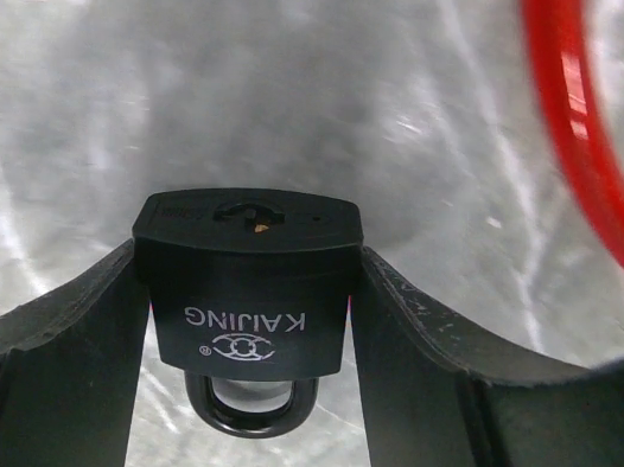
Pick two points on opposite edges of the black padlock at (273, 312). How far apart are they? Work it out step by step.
True size ≈ 4.9 cm
Opposite edges: (153, 312), (345, 312)
Size in the image = 345 − 153 = 192 px
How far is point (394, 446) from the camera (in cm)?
9.0
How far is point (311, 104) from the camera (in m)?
0.134
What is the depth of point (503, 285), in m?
0.159
